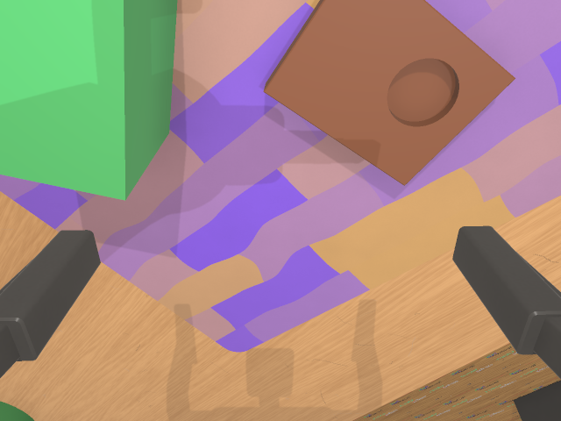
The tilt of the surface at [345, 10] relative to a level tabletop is 0°.
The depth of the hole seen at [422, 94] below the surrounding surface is 0.2 inches.
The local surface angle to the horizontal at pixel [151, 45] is 90°.
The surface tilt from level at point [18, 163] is 0°.
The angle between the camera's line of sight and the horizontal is 54°.
